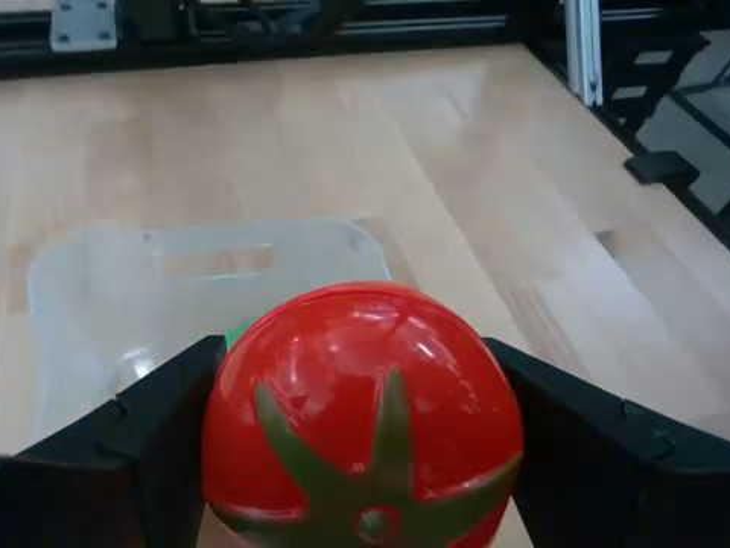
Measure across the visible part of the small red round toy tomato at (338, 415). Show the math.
True size ≈ 4.8 cm
Opposite edges: (207, 415), (519, 415)
Size in pixels = 519 - 207 = 312 px
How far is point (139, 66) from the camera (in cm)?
40.4
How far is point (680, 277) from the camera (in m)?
0.318
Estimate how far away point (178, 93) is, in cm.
39.3
